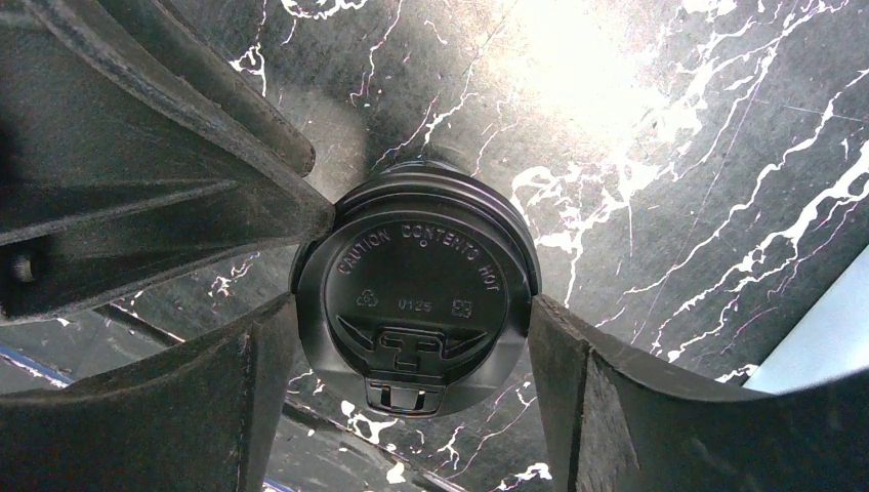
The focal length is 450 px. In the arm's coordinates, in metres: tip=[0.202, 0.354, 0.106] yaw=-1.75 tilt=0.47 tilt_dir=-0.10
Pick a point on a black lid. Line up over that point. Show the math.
Black lid: at (417, 282)
Spot straight below the gripper: (411, 303)
Error right in the image ~ 0.002 m
Error up in the image ~ 0.010 m
Image right, in the arm's axes = (cos(yaw), sin(yaw)) = (cos(-1.75), sin(-1.75)) = (-0.178, -0.984)
Image up, in the arm's axes = (-sin(yaw), cos(yaw)) = (0.984, -0.178)
Move = error right * image right + error up * image up = 0.002 * (-0.178, -0.984) + 0.010 * (0.984, -0.178) = (0.009, -0.004) m
New position = tip + move = (0.202, 0.354) + (0.009, -0.004) = (0.211, 0.350) m
Length of the move = sqrt(0.009**2 + (-0.004)**2) = 0.010 m
Lined up before the move (within 0.02 m)? 0.010 < 0.02, so yes
